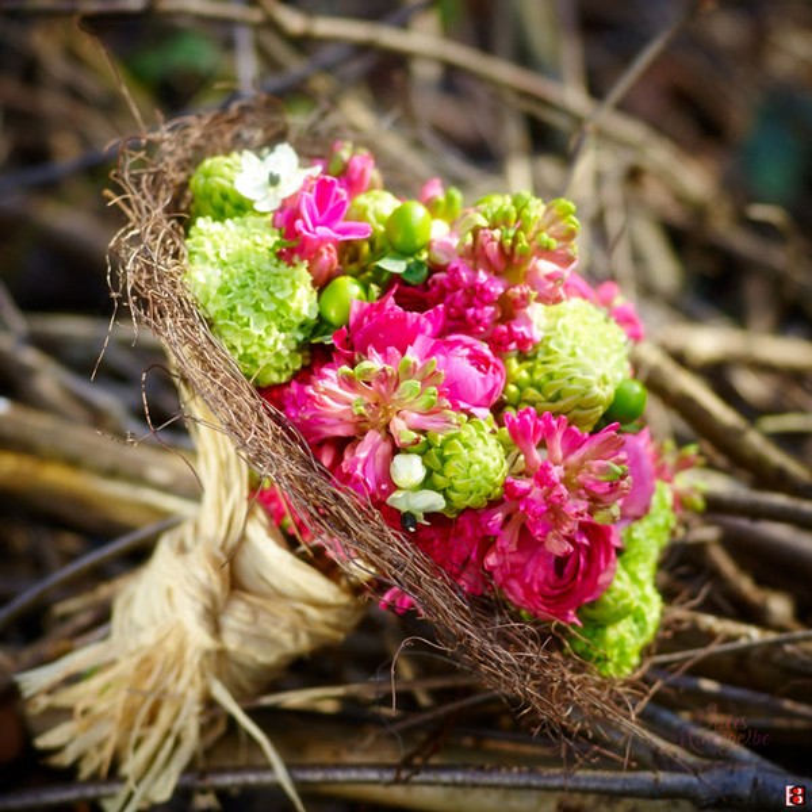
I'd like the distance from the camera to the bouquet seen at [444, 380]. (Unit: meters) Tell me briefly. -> The range from the camera to the bouquet seen at [444, 380] is 0.475 meters.
